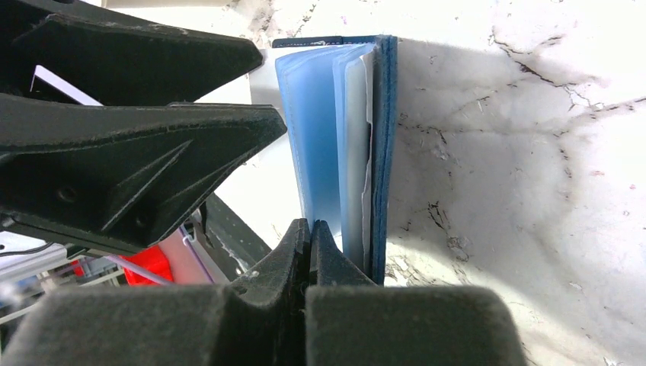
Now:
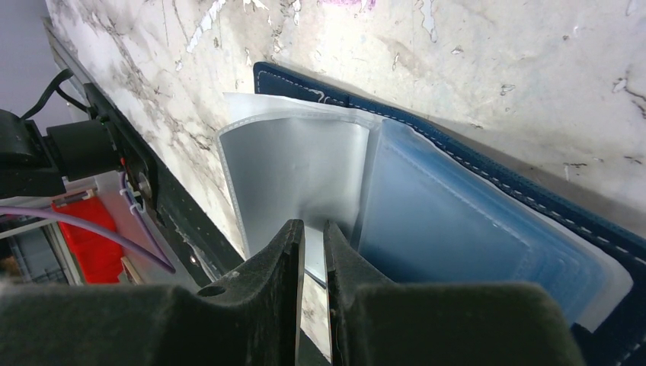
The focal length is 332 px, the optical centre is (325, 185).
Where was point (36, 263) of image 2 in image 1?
hidden
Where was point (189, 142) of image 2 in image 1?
hidden
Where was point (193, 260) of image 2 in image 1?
[238, 272]
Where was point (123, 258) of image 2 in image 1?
hidden
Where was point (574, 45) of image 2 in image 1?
[459, 23]
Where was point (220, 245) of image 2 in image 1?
[260, 250]
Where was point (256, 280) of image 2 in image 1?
on the gripper
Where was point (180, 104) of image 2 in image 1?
hidden
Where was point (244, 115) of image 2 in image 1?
hidden
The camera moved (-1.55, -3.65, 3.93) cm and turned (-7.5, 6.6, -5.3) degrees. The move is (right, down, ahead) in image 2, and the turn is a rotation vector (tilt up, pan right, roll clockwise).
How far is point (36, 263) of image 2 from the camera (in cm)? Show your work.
Match in image 1: hidden, so can't triangulate
Depth by eye ≈ 204.4 cm
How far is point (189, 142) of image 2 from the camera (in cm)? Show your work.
Match in image 1: hidden, so can't triangulate
Depth by eye ≈ 25.1 cm
